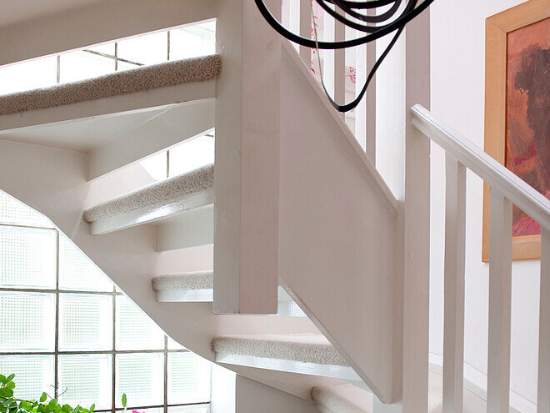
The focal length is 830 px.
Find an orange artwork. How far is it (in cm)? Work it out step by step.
Position in the image: (529, 113)
Edges: (525, 234), (531, 23)
Apparent size = √((531 − 525)² + (234 − 23)²) = 211 px
Actual size ≈ 69.9 cm
Distance from the camera = focal length × actual size / apparent size = 830 × 69.9 / 211 = 275.0 cm
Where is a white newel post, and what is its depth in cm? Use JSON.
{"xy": [413, 247], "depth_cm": 205.8}
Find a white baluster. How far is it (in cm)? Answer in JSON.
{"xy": [452, 299], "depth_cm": 194.2}
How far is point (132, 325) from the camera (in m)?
3.036
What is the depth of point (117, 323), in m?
2.998
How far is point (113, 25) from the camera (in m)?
1.912
